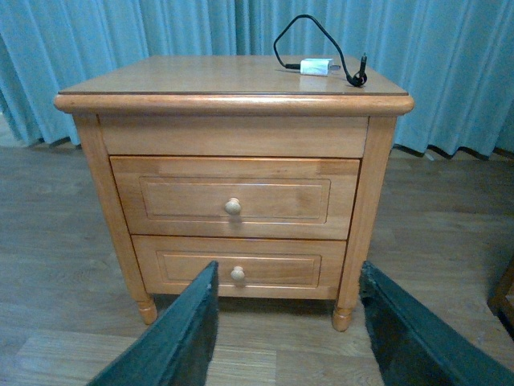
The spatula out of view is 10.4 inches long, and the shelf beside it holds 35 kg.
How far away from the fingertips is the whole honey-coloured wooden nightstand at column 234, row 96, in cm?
35.7 cm

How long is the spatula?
10.4 inches.

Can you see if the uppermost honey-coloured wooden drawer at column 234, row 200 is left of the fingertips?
yes

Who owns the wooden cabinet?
I can't tell who owns it from the photo.

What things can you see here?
I can see a wooden cabinet with drawers and round knobs, a black cable with a small white piece on it, blue curtains, and two dark gripper fingers.

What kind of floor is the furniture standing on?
A greyish-brown wood-look floor.

